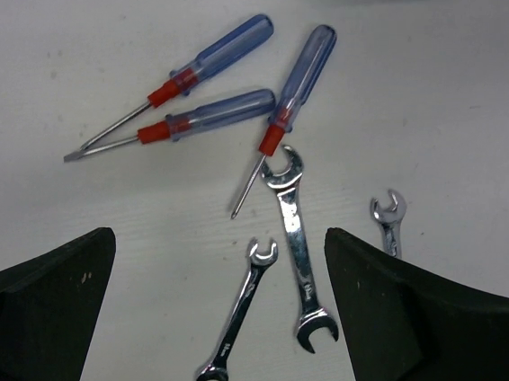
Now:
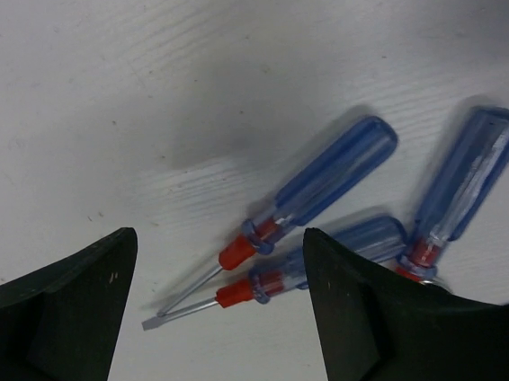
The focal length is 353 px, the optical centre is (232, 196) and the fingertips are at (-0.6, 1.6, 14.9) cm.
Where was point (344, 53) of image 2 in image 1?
out of view
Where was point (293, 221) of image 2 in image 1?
[204, 73]
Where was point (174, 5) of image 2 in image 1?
out of view
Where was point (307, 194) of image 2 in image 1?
[217, 57]
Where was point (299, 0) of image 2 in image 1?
out of view
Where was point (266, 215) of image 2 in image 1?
[187, 67]
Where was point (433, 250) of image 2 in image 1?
[290, 112]
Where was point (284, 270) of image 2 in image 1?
[194, 117]
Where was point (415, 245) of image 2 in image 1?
[281, 109]
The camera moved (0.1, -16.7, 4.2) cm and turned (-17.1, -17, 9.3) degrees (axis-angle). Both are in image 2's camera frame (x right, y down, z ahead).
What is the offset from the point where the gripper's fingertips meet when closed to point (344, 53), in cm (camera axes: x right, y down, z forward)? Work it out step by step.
Match in image 1: out of view, so can't triangulate
Depth ~ 14.0 cm
Right of the camera = (x - centre x) * depth / focal length = (344 - 232) * 14.0 / 353 = 4.4 cm
Down from the camera = (y - centre y) * depth / focal length = (53 - 196) * 14.0 / 353 = -5.7 cm
Offset = (right, down, depth) - fingertips = (4.4, -5.7, 14.0) - (-0.6, 1.6, 14.9) = (5.0, -7.3, -0.9) cm
Is that point where the fingertips would close? no
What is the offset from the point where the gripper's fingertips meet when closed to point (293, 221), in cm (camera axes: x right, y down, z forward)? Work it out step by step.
Match in image 1: (204, 73)
Lens distortion: small
Corrected for the turn = (204, 73) rotated by (17.1, 17, -9.3) degrees = (281, -68)
Parallax in y = -68 - 221 = -289 px
Pixels from centre = -68 - 196 = -264 px
Depth = (focal length * move down - pixels from centre * move ahead) / parallax = (353 * (-16.7) - (-264) * 4.2) / (-289) = (-5895.1 - (-1108.8)) / (-289) = -4786.3 / (-289) = 16.6 cm
Right of the camera = (x - centre x) * depth / focal length = (293 - 232) * 16.6 / 353 = 2.9 cm
Down from the camera = (y - centre y) * depth / focal length = (221 - 196) * 16.6 / 353 = 1.2 cm
Offset = (right, down, depth) - fingertips = (2.9, 1.2, 16.6) - (-0.6, 1.6, 14.9) = (3.5, -0.4, 1.7) cm
Is that point where the fingertips would close? maybe
